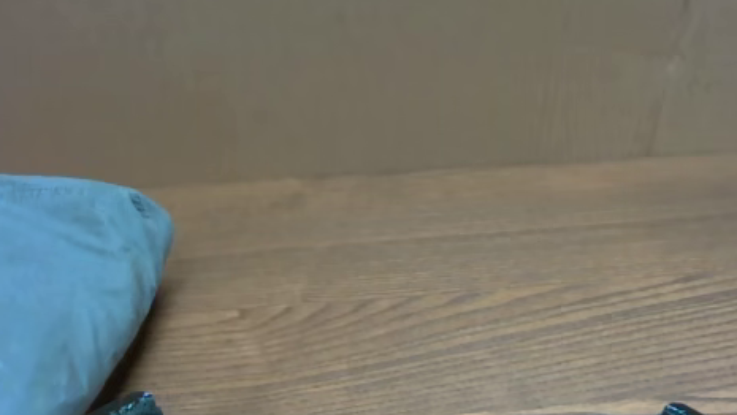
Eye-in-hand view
Determine the additional camera distance of the point at (183, 26) over the point at (301, 312).
148 mm
Taking 800 mm as the threshold, is the point at (89, 103) beyond it from the camera? Yes or no?
No
Where in the image do you see the brown cardboard wall, and how far from the camera (in millimetres)?
(409, 49), 557 mm
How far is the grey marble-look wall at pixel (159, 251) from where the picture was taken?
Grey marble-look wall not visible
